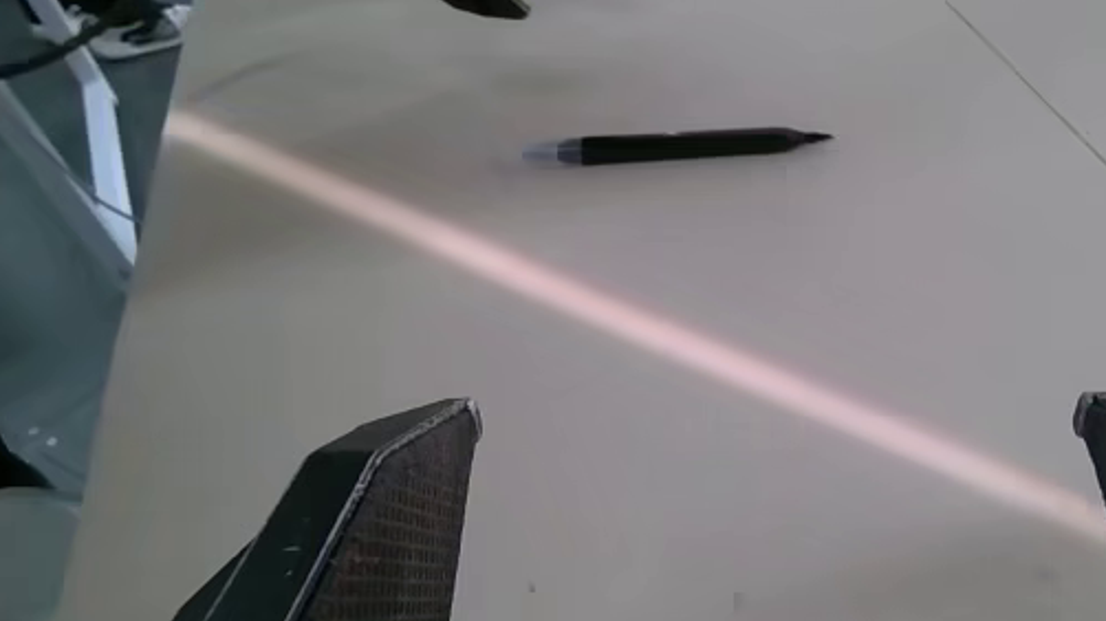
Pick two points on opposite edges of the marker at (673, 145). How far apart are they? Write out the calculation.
True size ≈ 13.1 cm
Endpoints: (525, 154), (831, 137)
Size in the image = √((831 - 525)² + (154 - 137)²) = 306 px
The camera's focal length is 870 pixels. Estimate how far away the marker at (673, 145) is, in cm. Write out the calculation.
Depth = focal length × true size / size in the image = 870 × 13.1 / 306 = 37.2 cm
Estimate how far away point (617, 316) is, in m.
0.31
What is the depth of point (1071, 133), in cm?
37.1
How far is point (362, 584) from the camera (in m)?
0.07
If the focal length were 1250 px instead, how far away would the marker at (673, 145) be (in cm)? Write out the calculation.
Depth = focal length × true size / size in the image = 1250 × 13.1 / 306 = 53.5 cm
